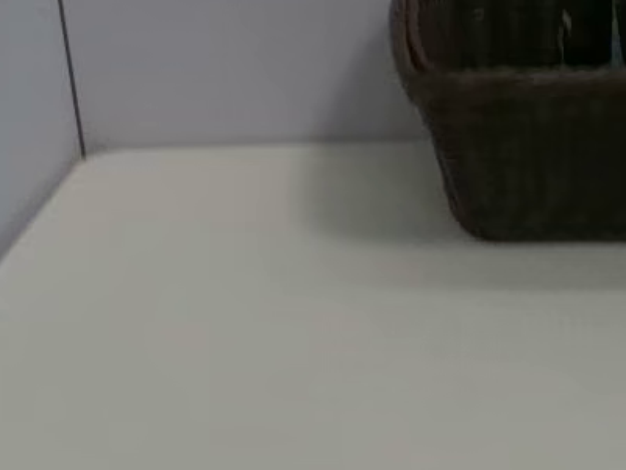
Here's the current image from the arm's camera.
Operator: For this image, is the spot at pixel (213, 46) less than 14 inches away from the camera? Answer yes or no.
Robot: no
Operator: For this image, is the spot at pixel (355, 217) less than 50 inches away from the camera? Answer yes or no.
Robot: yes
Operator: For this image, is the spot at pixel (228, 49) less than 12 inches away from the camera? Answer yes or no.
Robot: no
